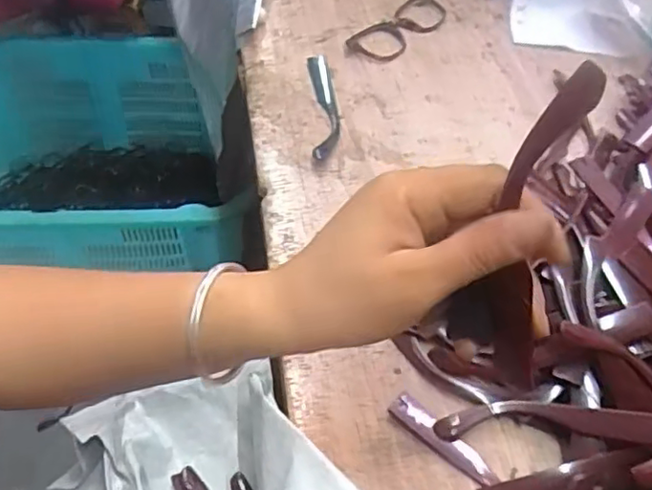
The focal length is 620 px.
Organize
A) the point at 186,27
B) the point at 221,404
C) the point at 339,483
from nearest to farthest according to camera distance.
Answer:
the point at 339,483 → the point at 221,404 → the point at 186,27

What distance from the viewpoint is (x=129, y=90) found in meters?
1.67

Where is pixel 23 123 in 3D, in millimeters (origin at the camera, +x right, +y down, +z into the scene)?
(-834, -334, 1689)

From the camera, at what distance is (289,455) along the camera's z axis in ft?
1.34

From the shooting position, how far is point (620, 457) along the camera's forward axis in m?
0.40

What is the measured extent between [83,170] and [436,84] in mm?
1429

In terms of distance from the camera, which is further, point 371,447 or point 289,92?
point 289,92

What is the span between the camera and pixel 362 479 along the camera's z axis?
1.328 ft

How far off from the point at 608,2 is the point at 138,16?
116.2cm

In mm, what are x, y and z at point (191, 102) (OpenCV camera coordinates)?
(-376, -398, 1717)

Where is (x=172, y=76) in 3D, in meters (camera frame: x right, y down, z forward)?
(-0.412, -0.453, 1.645)

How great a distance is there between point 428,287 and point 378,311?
0.02m

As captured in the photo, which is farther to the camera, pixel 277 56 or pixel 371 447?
pixel 277 56

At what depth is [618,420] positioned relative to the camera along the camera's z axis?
398 mm

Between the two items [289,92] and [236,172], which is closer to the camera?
[289,92]

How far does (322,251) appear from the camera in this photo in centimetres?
27.7

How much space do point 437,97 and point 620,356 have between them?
0.36 m

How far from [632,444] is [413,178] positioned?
0.25 m

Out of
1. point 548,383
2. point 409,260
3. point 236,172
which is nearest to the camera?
point 409,260

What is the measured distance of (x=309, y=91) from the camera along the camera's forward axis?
0.66m

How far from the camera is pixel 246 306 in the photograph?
0.29 meters

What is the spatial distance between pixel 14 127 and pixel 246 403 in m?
1.45

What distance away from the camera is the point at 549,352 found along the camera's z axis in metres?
0.43
